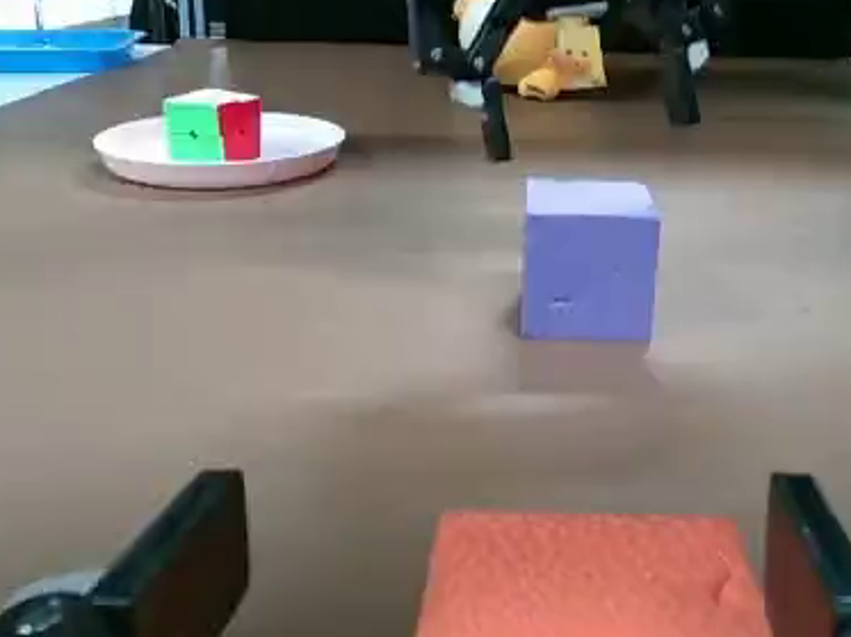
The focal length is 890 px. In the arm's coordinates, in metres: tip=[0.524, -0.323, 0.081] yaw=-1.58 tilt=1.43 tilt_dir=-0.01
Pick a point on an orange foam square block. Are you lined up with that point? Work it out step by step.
Orange foam square block: pixel (589, 626)
Spot straight below the gripper: (511, 579)
Error right in the image: about 0.014 m
Error up in the image: about -0.011 m
Image right, in the arm's axes = (cos(yaw), sin(yaw)) = (cos(-1.58), sin(-1.58)) = (-0.009, -1.000)
Image up, in the arm's axes = (-sin(yaw), cos(yaw)) = (1.000, -0.009)
Move = error right * image right + error up * image up = 0.014 * (-0.009, -1.000) + (-0.011) * (1.000, -0.009) = (-0.011, -0.014) m
Target = tip + move = (0.524, -0.323) + (-0.011, -0.014) = (0.513, -0.337) m
Distance to move = sqrt((-0.011)^2 + (-0.014)^2) = 0.018 m
Lined up (within 0.02 m)? 0.018 < 0.02, so yes
